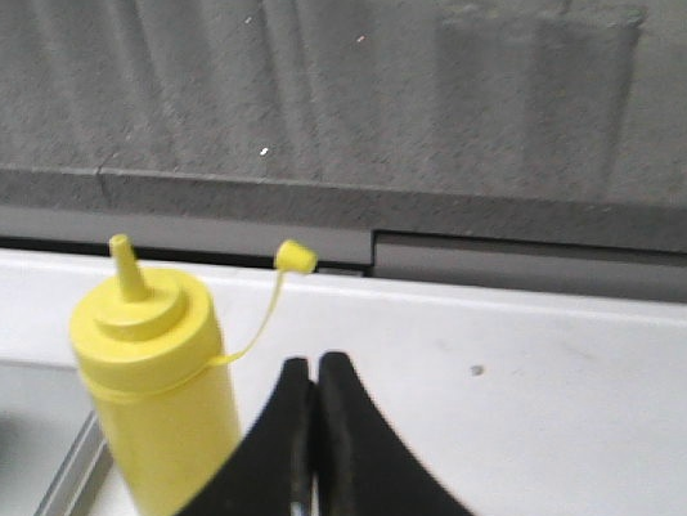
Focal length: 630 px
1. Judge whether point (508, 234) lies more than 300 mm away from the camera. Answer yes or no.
Yes
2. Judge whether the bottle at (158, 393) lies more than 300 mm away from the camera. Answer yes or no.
No
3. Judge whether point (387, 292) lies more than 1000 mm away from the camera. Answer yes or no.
No
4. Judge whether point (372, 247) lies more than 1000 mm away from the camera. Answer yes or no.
No
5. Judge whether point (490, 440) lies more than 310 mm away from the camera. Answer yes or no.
Yes
